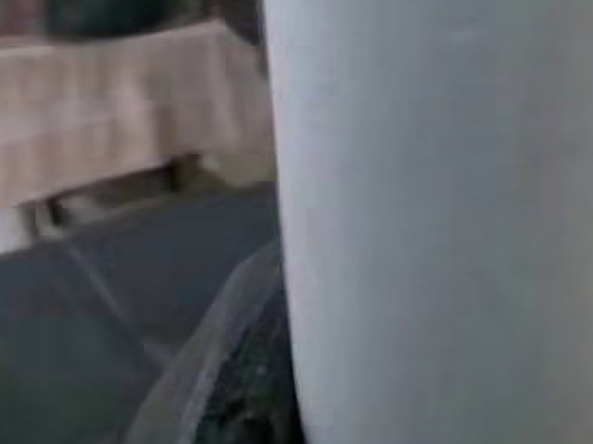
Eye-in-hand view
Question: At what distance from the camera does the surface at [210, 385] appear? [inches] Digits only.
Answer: 2.5

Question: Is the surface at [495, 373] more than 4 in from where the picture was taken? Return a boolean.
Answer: false

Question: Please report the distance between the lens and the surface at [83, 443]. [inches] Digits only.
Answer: 12.5

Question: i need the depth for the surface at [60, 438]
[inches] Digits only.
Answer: 12.7

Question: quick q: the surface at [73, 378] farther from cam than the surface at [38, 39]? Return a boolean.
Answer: false

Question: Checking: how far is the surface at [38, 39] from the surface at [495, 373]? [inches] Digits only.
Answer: 37.1

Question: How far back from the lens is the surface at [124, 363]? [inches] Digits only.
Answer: 14.3

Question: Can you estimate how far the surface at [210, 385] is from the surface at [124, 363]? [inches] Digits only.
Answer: 12.4

